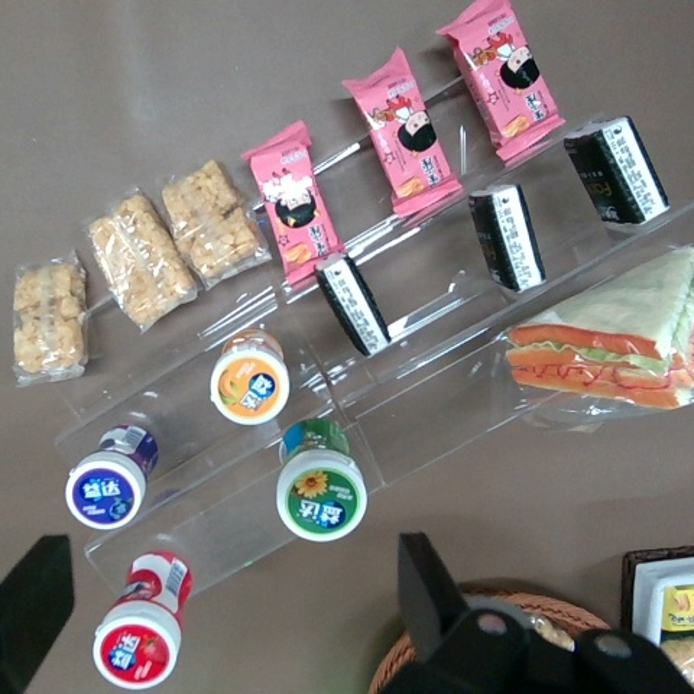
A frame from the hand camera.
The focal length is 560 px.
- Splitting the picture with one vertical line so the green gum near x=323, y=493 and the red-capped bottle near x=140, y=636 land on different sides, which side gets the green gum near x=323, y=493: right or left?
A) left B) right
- B
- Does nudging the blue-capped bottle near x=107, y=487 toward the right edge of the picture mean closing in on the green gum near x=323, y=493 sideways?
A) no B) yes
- B
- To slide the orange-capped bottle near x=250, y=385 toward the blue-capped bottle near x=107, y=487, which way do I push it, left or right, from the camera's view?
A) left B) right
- A
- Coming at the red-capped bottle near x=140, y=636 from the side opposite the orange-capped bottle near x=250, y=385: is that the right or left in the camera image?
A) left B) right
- A
